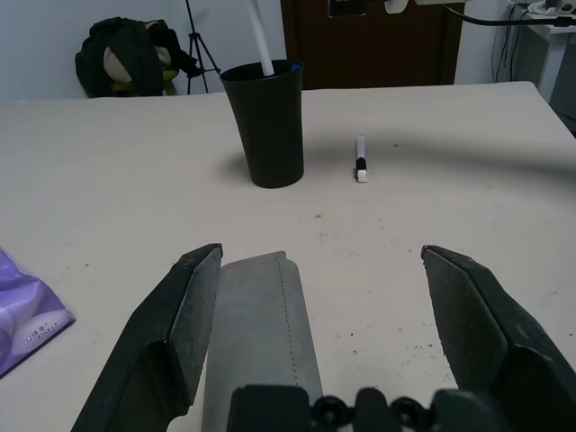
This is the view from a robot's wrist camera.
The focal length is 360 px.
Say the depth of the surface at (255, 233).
31.5 cm

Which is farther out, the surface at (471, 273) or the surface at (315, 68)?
The surface at (315, 68)

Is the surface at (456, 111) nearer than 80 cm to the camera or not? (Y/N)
Y

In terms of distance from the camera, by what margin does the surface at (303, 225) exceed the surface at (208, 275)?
21.1 cm

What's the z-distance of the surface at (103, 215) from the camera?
37.5 cm

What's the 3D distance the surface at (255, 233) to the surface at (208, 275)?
21.0 cm

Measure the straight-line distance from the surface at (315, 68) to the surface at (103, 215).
189.4 cm

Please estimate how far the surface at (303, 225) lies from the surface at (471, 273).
22.8 cm

